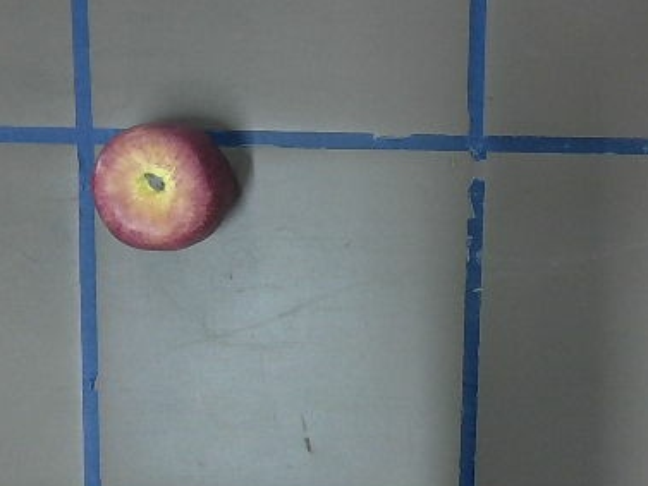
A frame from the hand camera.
Estimate how far from the lens the spot at pixel (172, 479) is. Round it. Approx. 21 inches
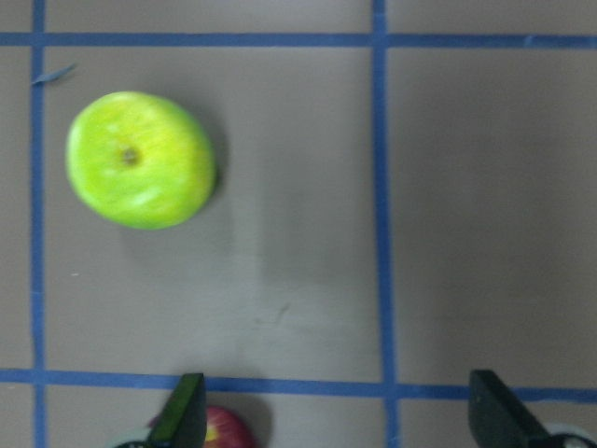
Estimate how far from the lens the spot at pixel (285, 424) is. Round it. Approx. 11 inches
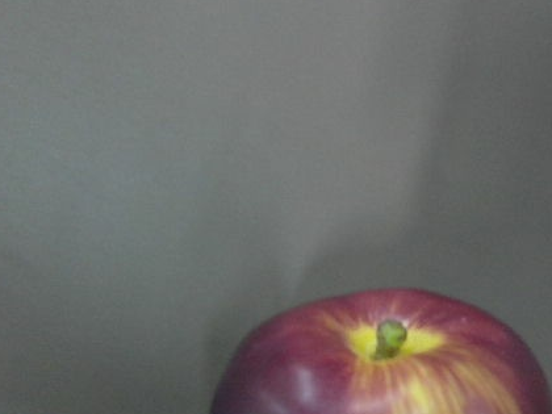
Estimate how far from the lens the spot at pixel (199, 258) is. Round it. Approx. 8 inches
